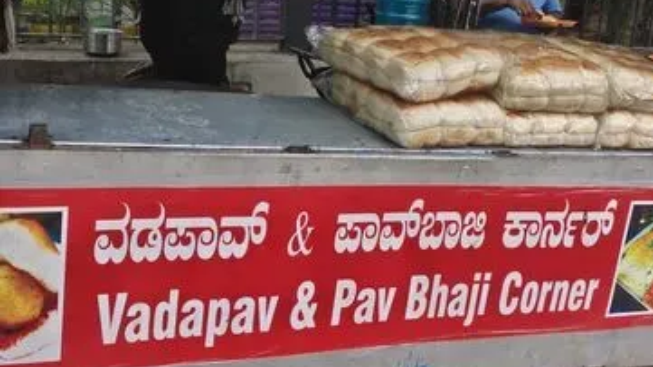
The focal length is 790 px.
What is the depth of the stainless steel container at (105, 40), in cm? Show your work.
Edges: (84, 42), (121, 42)
Actual size ≈ 20.8 cm
Size in the image = 121 − 84 = 37 px
Distance from the camera = focal length × actual size / size in the image = 790 × 20.8 / 37 = 444.1 cm
